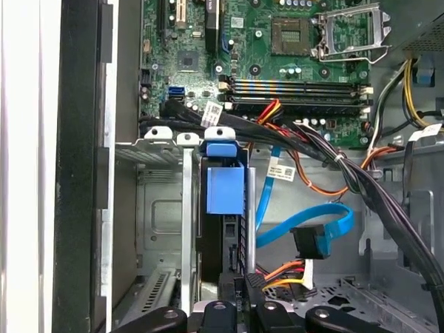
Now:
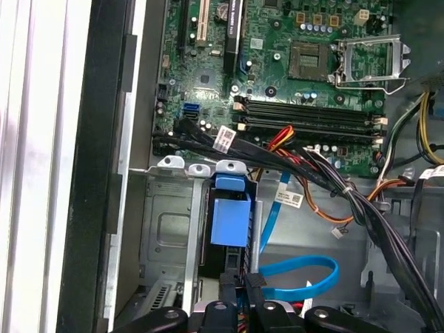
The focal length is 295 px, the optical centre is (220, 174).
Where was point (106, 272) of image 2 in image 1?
[100, 248]
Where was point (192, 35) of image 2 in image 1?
[172, 17]
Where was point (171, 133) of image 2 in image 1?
[158, 117]
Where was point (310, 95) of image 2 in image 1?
[294, 71]
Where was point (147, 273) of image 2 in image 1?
[145, 262]
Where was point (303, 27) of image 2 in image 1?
[282, 2]
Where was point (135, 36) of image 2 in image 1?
[111, 5]
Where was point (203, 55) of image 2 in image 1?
[184, 38]
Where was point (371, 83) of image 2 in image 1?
[354, 54]
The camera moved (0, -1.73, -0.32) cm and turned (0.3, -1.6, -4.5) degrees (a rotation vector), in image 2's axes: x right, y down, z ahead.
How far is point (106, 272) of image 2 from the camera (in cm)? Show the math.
Match in image 1: (100, 248)
Lens distortion: small
With the camera's turn undone = (100, 248) rotated by (-0.3, 1.6, 4.5) degrees = (104, 240)
Parallax in y = 240 - 272 = -32 px
Pixels from centre = 240 - 174 = 66 px
Depth = (focal length · move down - pixels from centre · move ahead) / parallax = (295 · (-1.73) - 66 · (-0.32)) / (-32) = (-510.35 - (-21.12)) / (-32) = -489.23 / (-32) = 15.3 cm
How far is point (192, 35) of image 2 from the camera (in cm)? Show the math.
Match in image 1: (172, 17)
Lens distortion: small
With the camera's turn undone = (172, 17) rotated by (-0.3, 1.6, 4.5) degrees = (193, 17)
Parallax in y = 17 - 35 = -18 px
Pixels from centre = 17 - 174 = -157 px
Depth = (focal length · move down - pixels from centre · move ahead) / parallax = (295 · (-1.73) - (-157) · (-0.32)) / (-18) = (-510.35 - 50.24) / (-18) = -560.59 / (-18) = 31.1 cm
